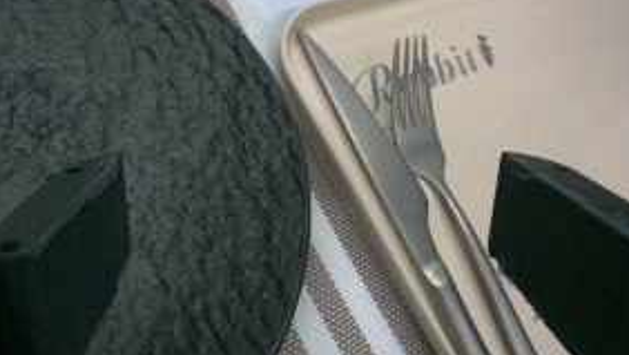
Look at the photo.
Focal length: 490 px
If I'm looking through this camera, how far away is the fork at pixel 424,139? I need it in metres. 0.232 metres
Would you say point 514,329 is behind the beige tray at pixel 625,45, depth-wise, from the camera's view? No
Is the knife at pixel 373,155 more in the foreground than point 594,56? Yes
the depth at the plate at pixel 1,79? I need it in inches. 6.4 inches
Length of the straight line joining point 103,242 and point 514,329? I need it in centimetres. 18.2 centimetres
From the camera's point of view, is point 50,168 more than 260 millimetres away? No
